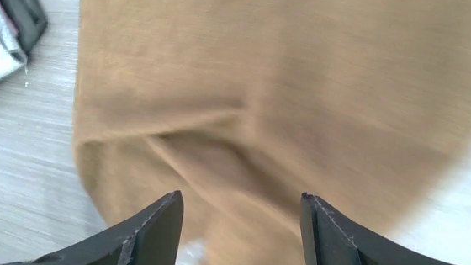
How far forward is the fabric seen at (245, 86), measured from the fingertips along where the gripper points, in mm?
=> Approx. 153 mm.
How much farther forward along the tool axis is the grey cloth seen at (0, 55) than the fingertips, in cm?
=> Approx. 21.5 cm.
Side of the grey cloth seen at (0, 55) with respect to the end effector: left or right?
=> Left.
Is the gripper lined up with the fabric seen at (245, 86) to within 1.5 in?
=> No.
